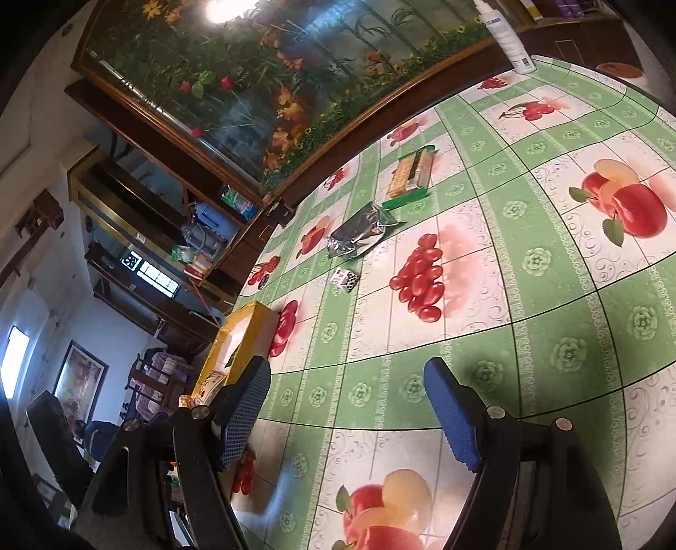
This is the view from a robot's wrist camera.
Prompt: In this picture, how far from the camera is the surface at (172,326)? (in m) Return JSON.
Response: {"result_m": 3.387}

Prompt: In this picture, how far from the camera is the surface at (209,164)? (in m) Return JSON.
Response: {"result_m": 1.257}

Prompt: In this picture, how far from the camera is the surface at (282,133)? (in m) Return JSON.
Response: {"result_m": 1.128}

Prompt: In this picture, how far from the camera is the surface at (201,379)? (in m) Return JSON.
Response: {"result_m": 0.408}

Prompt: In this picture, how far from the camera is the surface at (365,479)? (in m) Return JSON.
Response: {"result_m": 0.141}

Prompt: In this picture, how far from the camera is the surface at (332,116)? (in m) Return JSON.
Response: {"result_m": 1.064}

